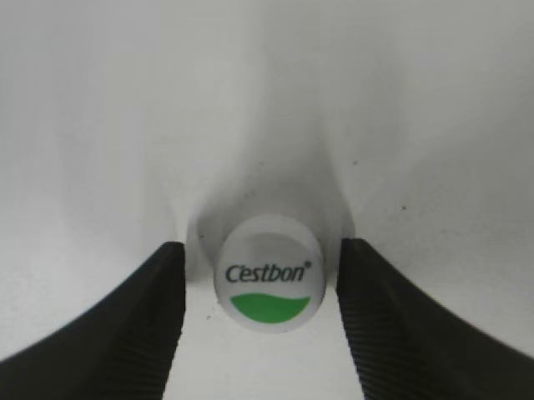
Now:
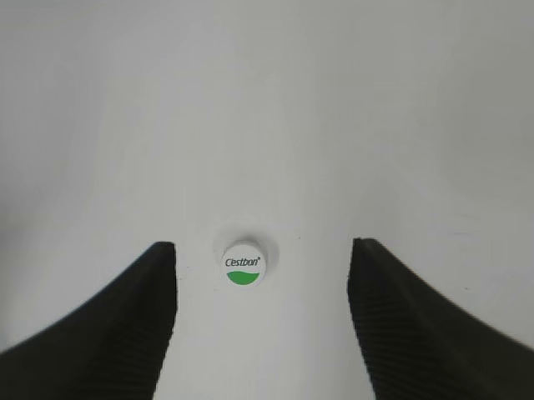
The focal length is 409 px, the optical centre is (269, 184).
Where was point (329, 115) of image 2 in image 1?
out of view
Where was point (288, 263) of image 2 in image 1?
hidden
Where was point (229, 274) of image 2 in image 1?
[234, 300]
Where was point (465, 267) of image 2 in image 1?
out of view
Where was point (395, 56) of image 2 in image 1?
out of view
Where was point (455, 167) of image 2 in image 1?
out of view
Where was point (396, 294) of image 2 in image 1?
on the gripper
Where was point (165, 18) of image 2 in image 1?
out of view
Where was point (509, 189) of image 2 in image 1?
out of view
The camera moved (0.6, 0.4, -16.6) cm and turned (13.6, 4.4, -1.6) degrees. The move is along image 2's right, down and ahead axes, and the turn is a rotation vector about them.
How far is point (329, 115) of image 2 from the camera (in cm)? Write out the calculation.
Match in image 1: out of view, so can't triangulate
Depth ≈ 28.6 cm
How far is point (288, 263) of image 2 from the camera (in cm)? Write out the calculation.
Match in image 1: hidden, so can't triangulate
Depth ≈ 29.3 cm
